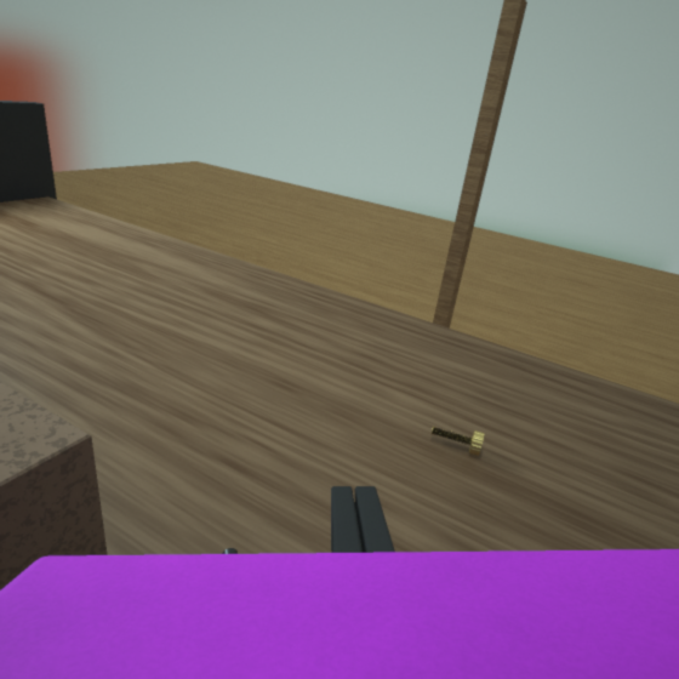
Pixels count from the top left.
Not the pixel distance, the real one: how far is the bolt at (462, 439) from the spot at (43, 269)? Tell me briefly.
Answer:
Looks like 16.9 in.
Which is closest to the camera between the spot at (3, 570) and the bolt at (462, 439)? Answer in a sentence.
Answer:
The spot at (3, 570) is nearer.
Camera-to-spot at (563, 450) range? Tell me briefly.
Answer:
Maybe 12.8 in.
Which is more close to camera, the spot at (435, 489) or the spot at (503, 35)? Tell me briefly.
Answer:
the spot at (435, 489)
